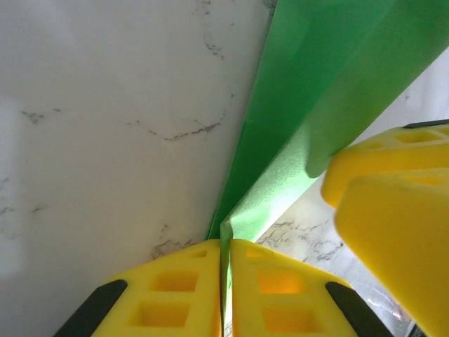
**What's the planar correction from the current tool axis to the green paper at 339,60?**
Shift 29 mm right and 62 mm up.

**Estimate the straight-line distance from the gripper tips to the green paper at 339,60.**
I estimate 69 mm.

